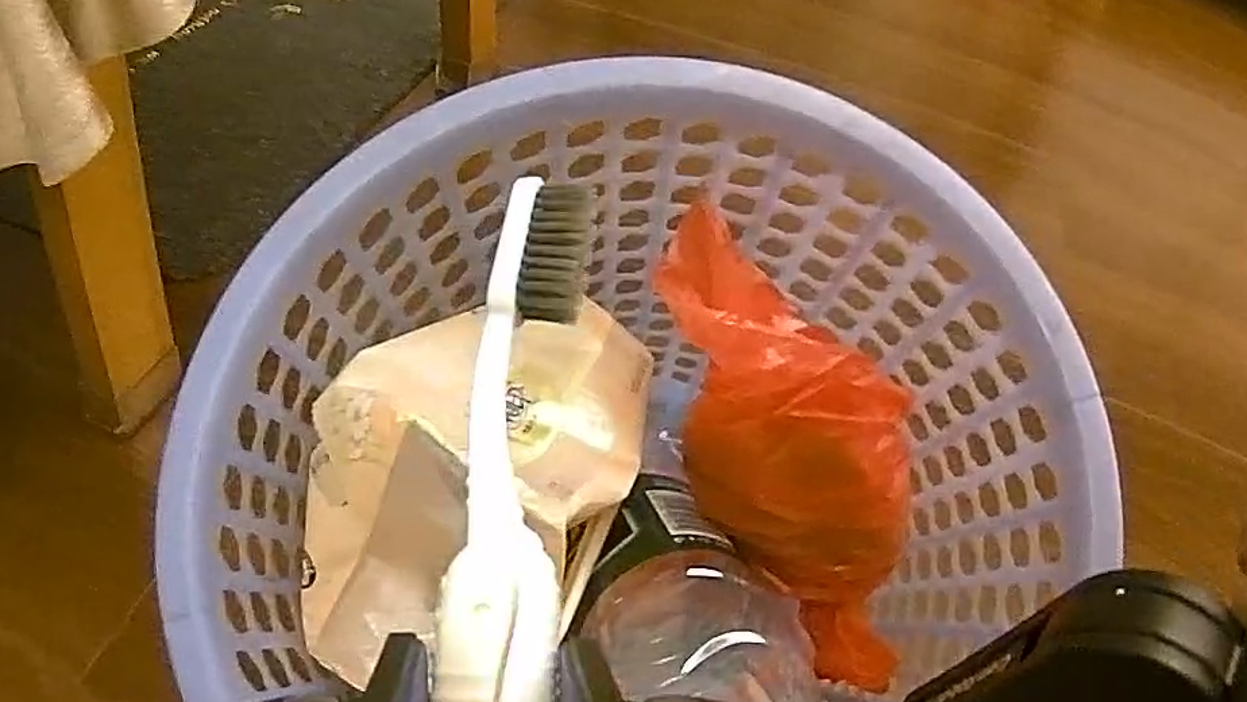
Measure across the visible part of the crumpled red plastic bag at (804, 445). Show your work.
True size ≈ 6.4 cm
Opposite edges: (683, 464), (908, 429)
Apparent size = sqrt((908 - 683)^2 + (464 - 429)^2) = 228 px
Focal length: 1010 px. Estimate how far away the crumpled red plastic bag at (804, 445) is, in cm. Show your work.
Depth = focal length * true size / apparent size = 1010 * 6.4 / 228 = 28.4 cm
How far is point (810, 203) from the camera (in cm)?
25.2
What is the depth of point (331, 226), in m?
0.26
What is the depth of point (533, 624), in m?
0.16
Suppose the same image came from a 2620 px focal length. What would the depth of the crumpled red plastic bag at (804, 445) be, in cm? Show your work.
Depth = focal length * true size / apparent size = 2620 * 6.4 / 228 = 73.5 cm
